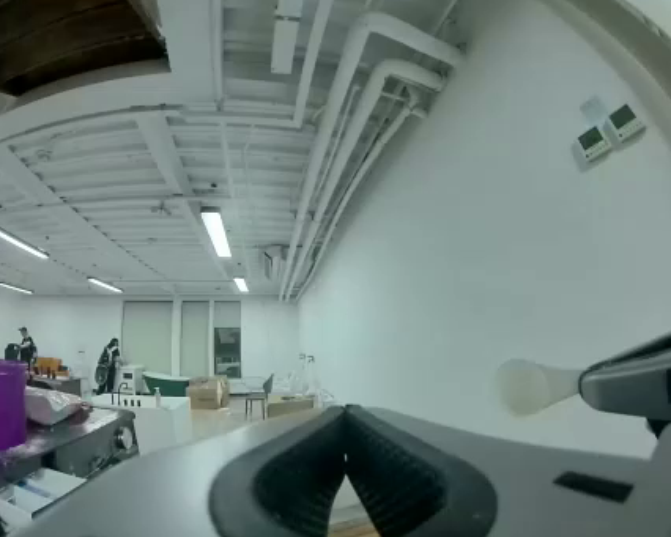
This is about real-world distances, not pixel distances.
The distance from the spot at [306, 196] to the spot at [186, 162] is 1.14m.
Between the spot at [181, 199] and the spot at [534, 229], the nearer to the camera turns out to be the spot at [534, 229].
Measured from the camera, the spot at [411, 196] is 1.34m away.
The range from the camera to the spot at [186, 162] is 1.86m.
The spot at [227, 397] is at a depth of 4.47m.
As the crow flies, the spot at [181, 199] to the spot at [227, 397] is 4.35m.
